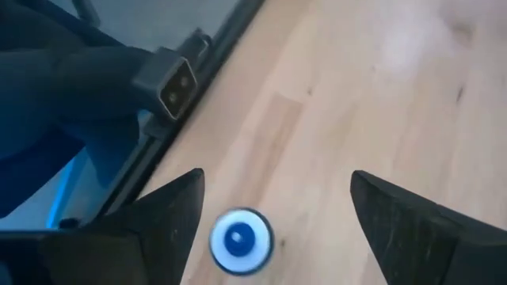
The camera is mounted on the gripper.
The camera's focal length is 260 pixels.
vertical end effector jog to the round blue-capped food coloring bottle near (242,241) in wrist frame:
down 26 millimetres
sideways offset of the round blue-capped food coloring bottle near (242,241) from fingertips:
left 15 millimetres
